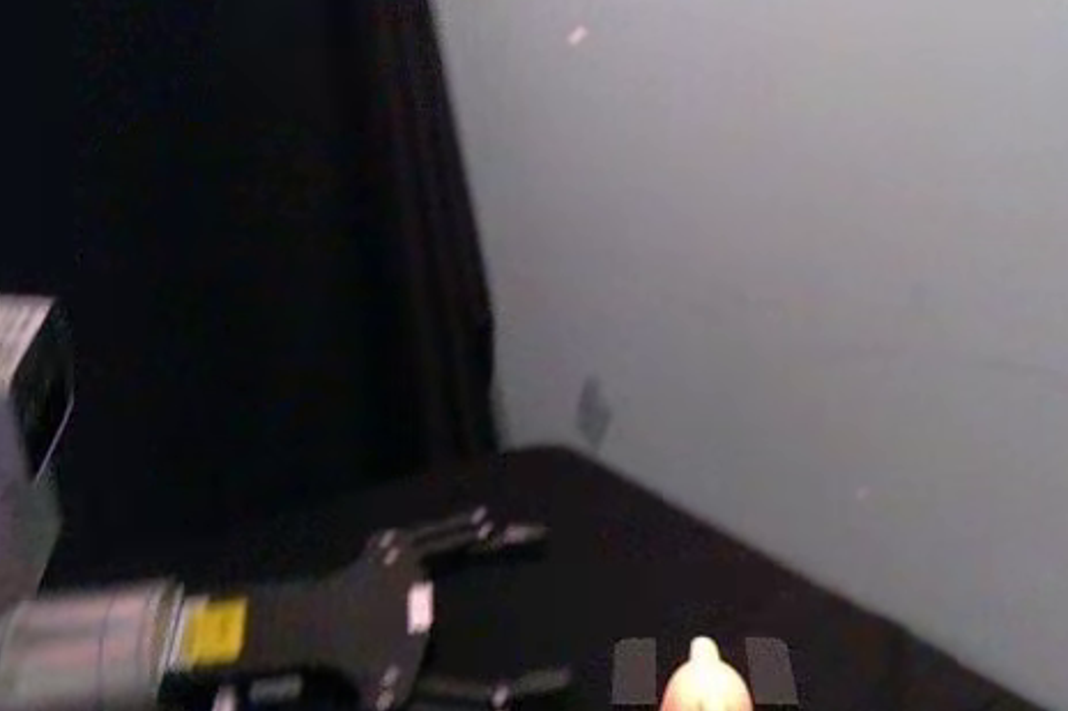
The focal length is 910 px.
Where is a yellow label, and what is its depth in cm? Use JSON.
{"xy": [215, 622], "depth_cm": 34.9}
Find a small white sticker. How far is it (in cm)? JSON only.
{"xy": [420, 597], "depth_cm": 36.4}
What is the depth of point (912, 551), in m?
0.532
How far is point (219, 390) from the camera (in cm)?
90.0
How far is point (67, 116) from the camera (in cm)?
79.2
